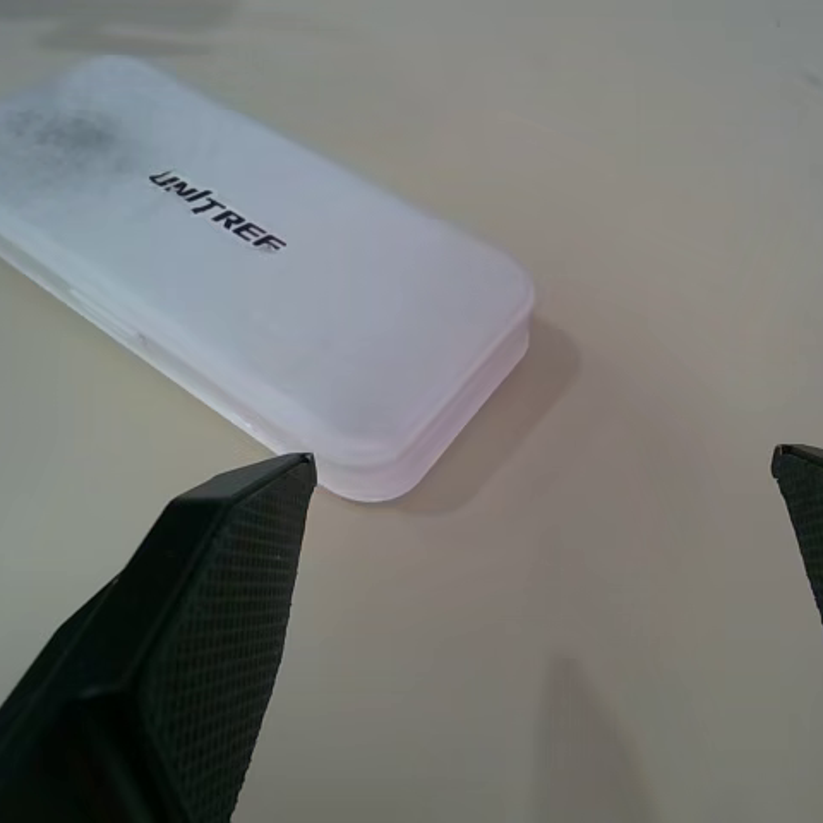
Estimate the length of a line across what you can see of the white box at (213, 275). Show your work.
Actual size ≈ 7.8 cm
Opposite edges: (151, 365), (303, 149)
Size in the image = √((303 - 151)² + (365 - 149)²) = 264 px
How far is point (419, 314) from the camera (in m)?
0.172
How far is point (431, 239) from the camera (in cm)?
18.7
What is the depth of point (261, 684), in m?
0.079
